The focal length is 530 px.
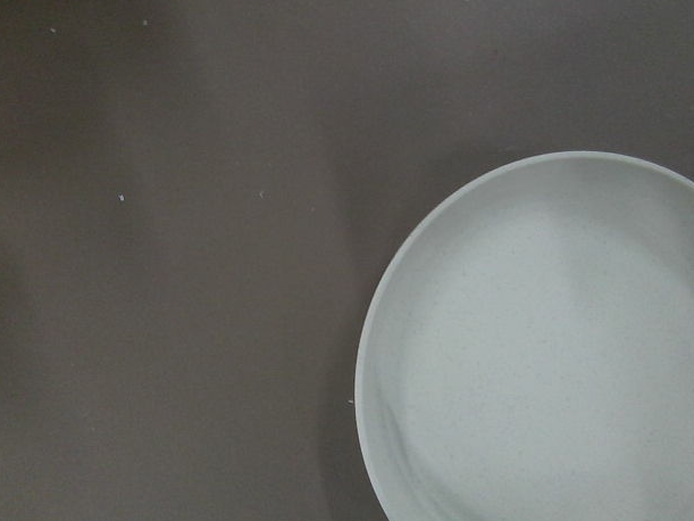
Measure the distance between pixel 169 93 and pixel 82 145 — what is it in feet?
0.143

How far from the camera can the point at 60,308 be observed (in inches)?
8.98

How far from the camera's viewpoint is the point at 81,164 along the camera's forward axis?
23.1 centimetres

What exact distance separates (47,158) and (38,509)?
5.91 inches

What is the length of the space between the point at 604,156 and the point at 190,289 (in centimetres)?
18.8

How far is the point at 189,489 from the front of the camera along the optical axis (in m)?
0.230

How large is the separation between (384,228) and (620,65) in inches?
5.45

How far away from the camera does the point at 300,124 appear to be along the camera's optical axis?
9.39 inches

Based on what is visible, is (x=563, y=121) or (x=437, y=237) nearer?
(x=437, y=237)

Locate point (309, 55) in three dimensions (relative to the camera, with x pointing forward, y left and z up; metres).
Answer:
(0.240, 0.017, 0.092)

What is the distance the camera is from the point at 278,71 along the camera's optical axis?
23.9cm

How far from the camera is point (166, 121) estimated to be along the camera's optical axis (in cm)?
23.4

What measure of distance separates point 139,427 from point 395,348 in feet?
0.382

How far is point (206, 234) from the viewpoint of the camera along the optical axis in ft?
0.768

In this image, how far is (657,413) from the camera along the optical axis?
0.243 metres

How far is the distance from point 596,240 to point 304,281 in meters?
0.136

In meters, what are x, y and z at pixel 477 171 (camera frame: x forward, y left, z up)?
(0.245, -0.061, 0.041)

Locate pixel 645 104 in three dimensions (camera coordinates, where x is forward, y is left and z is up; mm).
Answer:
(252, -143, 75)

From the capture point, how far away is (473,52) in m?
0.246

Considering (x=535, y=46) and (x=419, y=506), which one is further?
(x=535, y=46)
